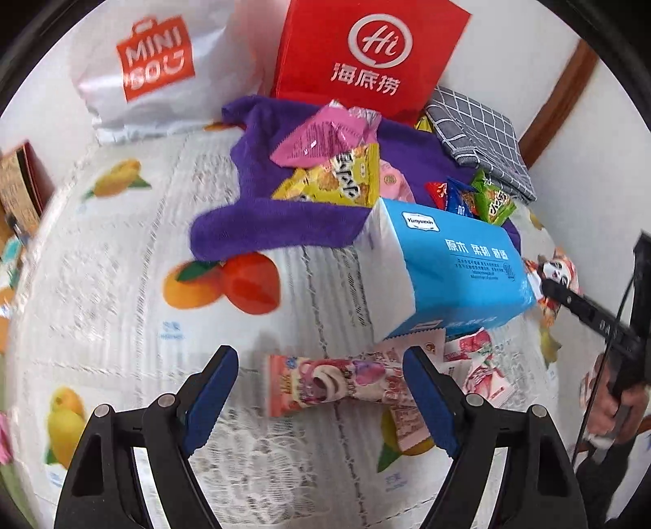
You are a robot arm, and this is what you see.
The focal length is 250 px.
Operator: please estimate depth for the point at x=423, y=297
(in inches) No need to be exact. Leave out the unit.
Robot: 5
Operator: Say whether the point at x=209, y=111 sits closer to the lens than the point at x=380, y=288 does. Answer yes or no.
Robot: no
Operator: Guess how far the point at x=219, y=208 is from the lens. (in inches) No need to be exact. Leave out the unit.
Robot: 6
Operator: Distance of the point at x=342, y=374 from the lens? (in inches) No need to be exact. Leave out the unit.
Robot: 5
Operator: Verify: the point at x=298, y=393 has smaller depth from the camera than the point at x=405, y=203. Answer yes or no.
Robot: yes
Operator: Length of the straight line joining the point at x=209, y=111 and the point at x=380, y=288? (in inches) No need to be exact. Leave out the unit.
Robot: 11
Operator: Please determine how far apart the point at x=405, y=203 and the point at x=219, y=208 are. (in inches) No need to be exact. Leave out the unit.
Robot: 5
